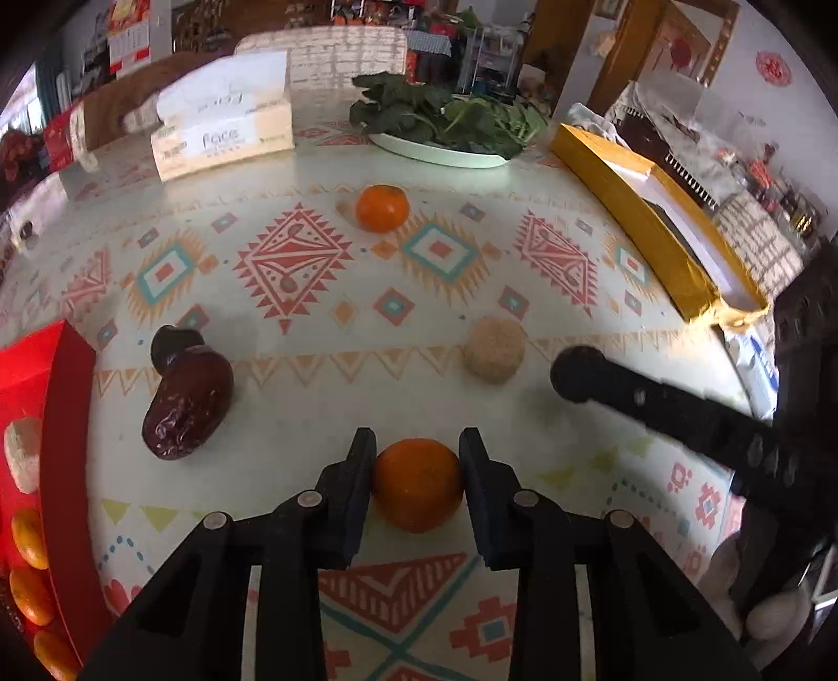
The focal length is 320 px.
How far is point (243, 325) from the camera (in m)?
0.150
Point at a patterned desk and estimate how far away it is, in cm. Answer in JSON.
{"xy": [294, 377], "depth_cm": 14.1}
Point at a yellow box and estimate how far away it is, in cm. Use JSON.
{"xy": [655, 226], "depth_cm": 22.6}
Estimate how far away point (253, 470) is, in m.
0.117
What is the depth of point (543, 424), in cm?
14.9
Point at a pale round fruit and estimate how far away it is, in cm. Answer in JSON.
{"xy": [494, 350], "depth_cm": 14.5}
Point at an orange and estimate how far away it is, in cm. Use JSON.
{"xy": [418, 485], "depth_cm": 9.8}
